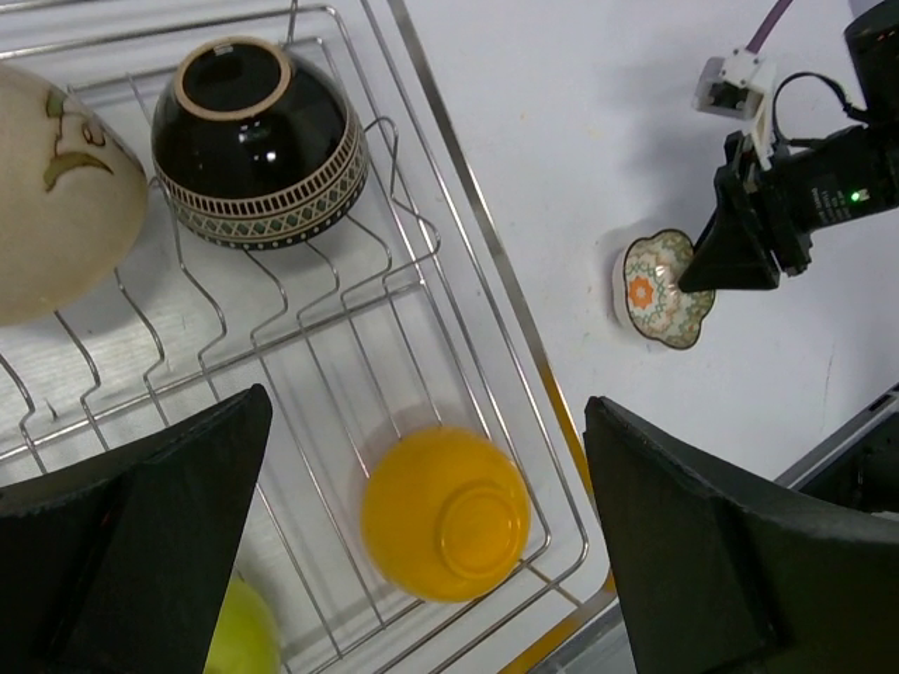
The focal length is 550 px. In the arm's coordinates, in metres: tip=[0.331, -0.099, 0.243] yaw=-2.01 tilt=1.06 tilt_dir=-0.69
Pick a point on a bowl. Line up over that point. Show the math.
Bowl: at (444, 504)
Spot straight below the gripper: (299, 408)
Error right in the picture: about 0.070 m
Error up in the picture: about -0.053 m
Picture right, in the arm's axes = (cos(yaw), sin(yaw)) = (cos(-2.01), sin(-2.01)) = (-0.425, -0.905)
Picture up, in the arm's axes = (-sin(yaw), cos(yaw)) = (0.905, -0.425)
Move = error right * picture right + error up * picture up = 0.070 * (-0.425, -0.905) + (-0.053) * (0.905, -0.425) = (-0.078, -0.041) m
Goal = tip + move = (0.331, -0.099) + (-0.078, -0.041) = (0.253, -0.140) m
Length of the move = sqrt((-0.078)^2 + (-0.041)^2) = 0.088 m
Already lined up (within 0.02 m)? 0.088 >= 0.02, so no
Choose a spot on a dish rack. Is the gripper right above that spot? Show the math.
Dish rack: at (375, 333)
Spot straight below the gripper: (299, 408)
Error right in the picture: about 0.050 m
Error up in the picture: about 0.052 m
Picture right, in the arm's axes = (cos(yaw), sin(yaw)) = (cos(-2.01), sin(-2.01)) = (-0.425, -0.905)
Picture up, in the arm's axes = (-sin(yaw), cos(yaw)) = (0.905, -0.425)
Move = error right * picture right + error up * picture up = 0.050 * (-0.425, -0.905) + 0.052 * (0.905, -0.425) = (0.026, -0.067) m
Goal = tip + move = (0.331, -0.099) + (0.026, -0.067) = (0.357, -0.166) m
Length of the move = sqrt(0.026^2 + (-0.067)^2) = 0.072 m
Lined up (within 0.02 m)? 0.072 >= 0.02, so no
